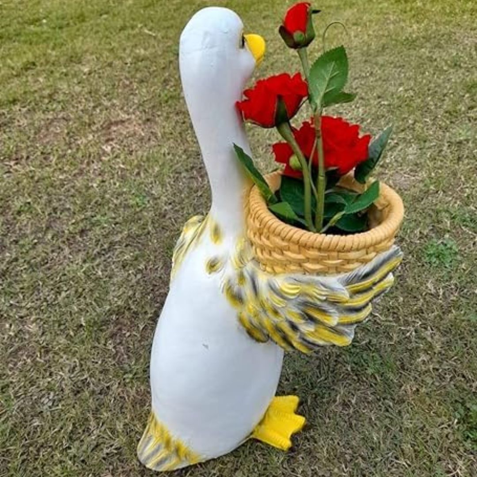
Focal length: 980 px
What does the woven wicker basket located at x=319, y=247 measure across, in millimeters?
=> Just about 179 mm.
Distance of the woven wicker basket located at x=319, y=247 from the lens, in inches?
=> Roughly 45.6 in.
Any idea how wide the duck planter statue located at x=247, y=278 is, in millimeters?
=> Around 287 mm, I'd say.
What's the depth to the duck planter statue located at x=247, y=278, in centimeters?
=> Roughly 128.2 cm.
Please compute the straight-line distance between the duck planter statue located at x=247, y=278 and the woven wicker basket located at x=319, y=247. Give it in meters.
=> That's roughly 0.155 m.
